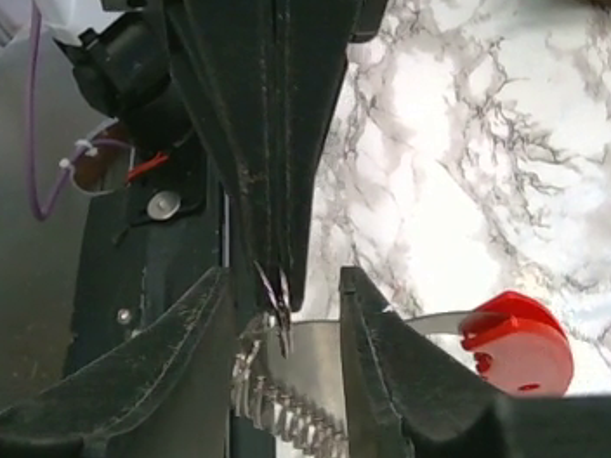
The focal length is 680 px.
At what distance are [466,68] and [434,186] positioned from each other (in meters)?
0.125

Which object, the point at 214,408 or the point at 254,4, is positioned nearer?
the point at 214,408

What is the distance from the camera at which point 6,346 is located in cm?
54.4

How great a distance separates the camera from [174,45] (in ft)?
0.603

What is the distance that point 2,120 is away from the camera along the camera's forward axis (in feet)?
2.417

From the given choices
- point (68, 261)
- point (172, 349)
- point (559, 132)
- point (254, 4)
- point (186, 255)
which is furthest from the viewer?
point (68, 261)

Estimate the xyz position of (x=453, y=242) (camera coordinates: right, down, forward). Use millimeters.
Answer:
(103, 9, 473)

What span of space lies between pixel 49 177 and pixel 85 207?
0.070 meters

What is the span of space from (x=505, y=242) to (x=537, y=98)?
13.6cm

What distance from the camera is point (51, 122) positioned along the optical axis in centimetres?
70.5

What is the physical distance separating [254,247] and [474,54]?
0.469 metres

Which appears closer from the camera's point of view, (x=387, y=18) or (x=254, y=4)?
(x=254, y=4)

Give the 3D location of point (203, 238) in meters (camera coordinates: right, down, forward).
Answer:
(-0.081, 0.007, 0.546)

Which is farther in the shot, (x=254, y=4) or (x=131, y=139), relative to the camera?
(x=131, y=139)

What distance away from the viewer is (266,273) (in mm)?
159

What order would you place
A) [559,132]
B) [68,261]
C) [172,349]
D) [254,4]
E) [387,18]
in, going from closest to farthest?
[172,349] → [254,4] → [559,132] → [68,261] → [387,18]

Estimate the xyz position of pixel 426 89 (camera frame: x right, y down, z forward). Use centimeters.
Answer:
(10.1, -11.8, 56.6)

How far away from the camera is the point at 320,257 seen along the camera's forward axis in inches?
19.75

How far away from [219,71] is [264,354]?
0.068 m

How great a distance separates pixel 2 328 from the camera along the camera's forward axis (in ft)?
1.826

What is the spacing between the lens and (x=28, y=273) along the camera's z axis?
0.585 metres

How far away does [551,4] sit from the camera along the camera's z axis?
0.577 m

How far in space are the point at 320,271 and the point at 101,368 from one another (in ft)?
1.327
